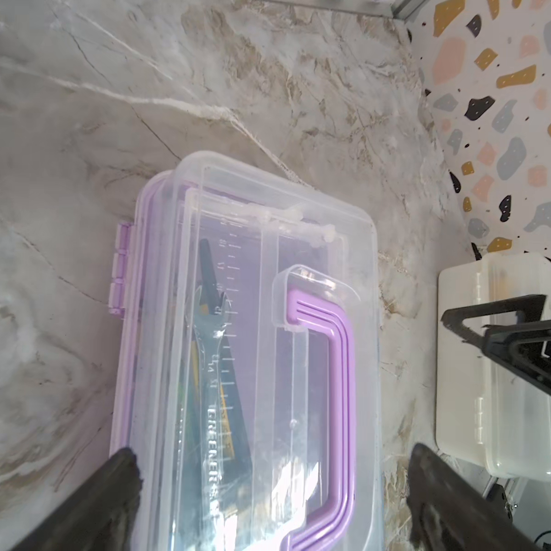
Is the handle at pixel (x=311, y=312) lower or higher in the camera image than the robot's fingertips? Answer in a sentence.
In the camera image, the handle at pixel (x=311, y=312) appears higher than the robot's fingertips.
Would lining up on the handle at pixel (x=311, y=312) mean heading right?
yes
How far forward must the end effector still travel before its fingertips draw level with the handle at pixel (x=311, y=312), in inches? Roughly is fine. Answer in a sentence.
Along where the gripper points, the separation between its tips and the handle at pixel (x=311, y=312) is 3 inches.
